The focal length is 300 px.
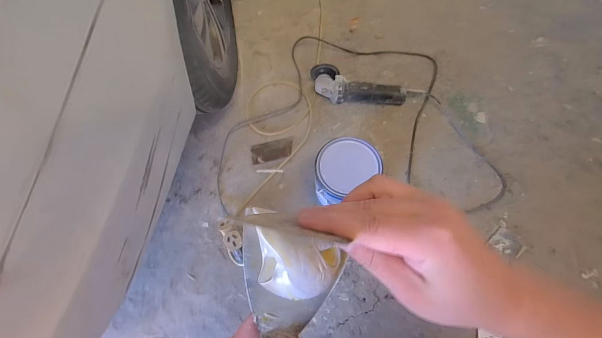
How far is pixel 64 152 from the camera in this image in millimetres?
285

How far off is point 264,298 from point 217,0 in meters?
0.96

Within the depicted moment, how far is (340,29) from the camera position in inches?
42.80

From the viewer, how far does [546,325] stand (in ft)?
0.62

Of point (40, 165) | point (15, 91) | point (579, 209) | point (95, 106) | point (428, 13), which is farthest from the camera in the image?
point (428, 13)

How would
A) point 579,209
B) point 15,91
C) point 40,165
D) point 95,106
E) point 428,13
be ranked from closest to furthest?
point 15,91 → point 40,165 → point 95,106 → point 579,209 → point 428,13

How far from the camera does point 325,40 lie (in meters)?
1.06

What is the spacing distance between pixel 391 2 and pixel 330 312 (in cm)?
110.8

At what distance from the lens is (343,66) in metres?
1.01

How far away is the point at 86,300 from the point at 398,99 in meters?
0.85

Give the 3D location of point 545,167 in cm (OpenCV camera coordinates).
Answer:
(67.9, -0.5, 82.8)

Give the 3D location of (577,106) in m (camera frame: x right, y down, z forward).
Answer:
(0.829, -0.186, 0.893)

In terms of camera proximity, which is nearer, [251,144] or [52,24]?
[52,24]

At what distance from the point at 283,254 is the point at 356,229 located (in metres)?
0.07

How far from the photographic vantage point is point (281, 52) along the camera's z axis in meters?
1.06

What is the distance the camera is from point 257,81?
3.294ft

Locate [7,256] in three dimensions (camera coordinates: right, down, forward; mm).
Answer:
(-239, 72, 243)

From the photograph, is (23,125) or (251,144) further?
(251,144)

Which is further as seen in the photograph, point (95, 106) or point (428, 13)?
point (428, 13)

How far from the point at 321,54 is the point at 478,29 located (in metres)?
0.56

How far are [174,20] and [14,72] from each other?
0.26m

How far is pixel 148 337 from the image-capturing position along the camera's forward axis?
0.71 metres

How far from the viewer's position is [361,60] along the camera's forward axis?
3.354 ft
